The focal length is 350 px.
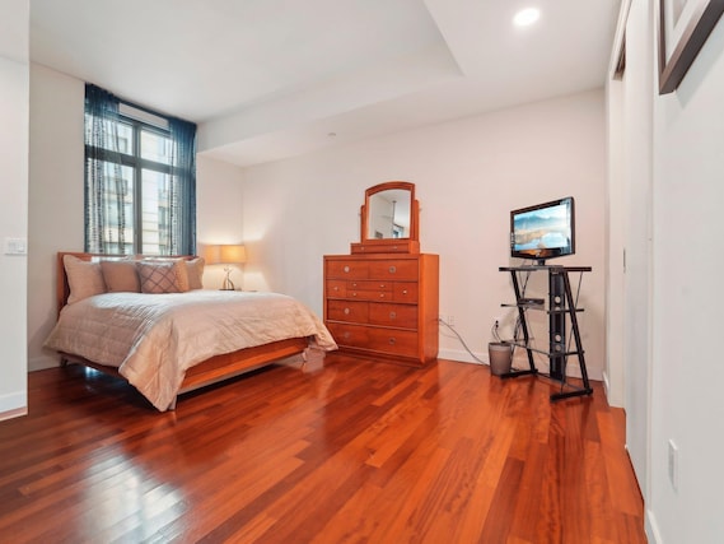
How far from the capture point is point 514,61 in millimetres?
2537

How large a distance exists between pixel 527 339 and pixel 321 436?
6.35ft

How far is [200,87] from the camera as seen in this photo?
3685mm

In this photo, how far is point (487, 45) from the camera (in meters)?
2.36

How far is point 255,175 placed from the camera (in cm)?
517

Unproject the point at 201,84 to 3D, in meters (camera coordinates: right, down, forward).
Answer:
(-1.62, -1.90, 3.63)

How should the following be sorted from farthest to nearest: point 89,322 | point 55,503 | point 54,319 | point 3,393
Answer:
point 54,319
point 89,322
point 3,393
point 55,503

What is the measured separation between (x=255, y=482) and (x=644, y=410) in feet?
5.42

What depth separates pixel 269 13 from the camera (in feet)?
8.51

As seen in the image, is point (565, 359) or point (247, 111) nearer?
point (565, 359)

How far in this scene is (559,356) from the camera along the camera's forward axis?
246 centimetres

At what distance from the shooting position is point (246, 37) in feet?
9.44

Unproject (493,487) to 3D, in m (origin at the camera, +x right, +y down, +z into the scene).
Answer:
(0.55, 0.91, 1.45)

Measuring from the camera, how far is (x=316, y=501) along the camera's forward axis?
1.40 m

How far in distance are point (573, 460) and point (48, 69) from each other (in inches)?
204

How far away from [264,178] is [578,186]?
12.9 feet

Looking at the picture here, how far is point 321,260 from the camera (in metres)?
4.50

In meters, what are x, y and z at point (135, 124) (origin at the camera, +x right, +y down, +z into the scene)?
(-2.58, -1.69, 4.13)

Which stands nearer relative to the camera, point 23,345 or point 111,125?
point 23,345

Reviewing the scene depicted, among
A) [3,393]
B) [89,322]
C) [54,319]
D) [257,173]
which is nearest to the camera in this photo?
[3,393]

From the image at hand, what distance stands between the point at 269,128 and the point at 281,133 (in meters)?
0.16

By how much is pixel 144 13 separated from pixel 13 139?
1.27 meters

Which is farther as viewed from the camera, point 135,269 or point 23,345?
point 135,269
